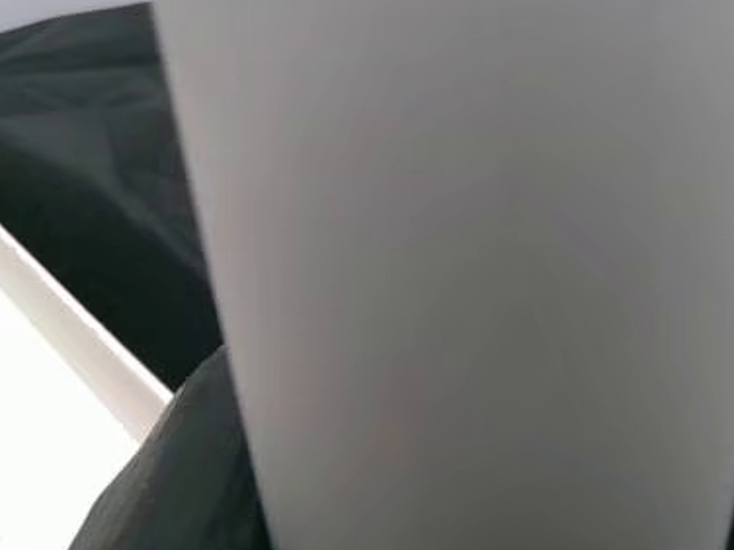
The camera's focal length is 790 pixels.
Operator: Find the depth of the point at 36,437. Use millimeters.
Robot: 181 mm or so.
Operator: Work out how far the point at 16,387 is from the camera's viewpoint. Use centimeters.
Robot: The camera is 19.8 cm from the point at 16,387.
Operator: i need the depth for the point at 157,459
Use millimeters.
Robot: Maybe 62 mm.
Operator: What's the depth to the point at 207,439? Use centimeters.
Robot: 6.3 cm.
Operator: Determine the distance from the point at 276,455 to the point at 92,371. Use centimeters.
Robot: Approximately 14.8 cm.
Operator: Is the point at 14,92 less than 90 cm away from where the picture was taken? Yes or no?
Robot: yes
